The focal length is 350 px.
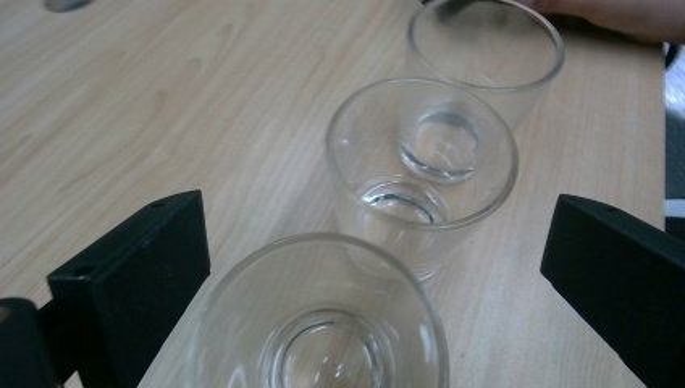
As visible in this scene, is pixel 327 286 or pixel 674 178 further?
pixel 674 178

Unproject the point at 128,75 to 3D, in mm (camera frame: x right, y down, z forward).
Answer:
(-172, -96, 280)

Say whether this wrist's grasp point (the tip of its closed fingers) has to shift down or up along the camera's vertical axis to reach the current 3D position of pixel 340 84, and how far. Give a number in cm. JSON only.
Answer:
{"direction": "up", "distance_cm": 9.2}

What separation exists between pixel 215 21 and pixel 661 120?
1.189ft

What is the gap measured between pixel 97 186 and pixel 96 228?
0.104 ft

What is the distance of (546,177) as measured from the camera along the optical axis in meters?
0.226

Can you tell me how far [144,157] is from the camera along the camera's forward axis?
0.238 m

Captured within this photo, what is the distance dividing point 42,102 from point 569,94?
0.399 m

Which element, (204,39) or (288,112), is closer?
(288,112)

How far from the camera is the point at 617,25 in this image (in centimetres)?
28.1

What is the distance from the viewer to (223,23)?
1.022 ft

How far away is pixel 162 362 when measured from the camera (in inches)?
6.86

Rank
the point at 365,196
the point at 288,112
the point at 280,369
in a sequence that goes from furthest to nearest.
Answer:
the point at 288,112, the point at 365,196, the point at 280,369

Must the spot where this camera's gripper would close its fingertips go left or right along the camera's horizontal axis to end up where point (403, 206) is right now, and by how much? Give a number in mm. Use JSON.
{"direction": "right", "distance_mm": 28}

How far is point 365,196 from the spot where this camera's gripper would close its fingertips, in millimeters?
107

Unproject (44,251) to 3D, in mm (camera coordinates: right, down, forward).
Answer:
(-176, 34, 205)

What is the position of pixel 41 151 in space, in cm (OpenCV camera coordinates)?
(-20.9, -3.0, 24.2)

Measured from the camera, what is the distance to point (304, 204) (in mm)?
218

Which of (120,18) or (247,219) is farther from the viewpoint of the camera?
(120,18)

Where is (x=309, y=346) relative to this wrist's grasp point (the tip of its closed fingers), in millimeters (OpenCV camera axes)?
(-26, 69, 62)

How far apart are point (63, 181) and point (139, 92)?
85 mm

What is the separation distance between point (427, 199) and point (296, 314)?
103 mm

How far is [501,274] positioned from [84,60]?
0.354 meters

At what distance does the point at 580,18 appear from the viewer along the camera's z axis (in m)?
0.306

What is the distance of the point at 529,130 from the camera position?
0.245 metres

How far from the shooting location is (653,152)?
0.234 metres

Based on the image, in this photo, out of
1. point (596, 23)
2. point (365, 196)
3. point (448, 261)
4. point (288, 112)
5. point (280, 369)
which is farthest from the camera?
point (596, 23)
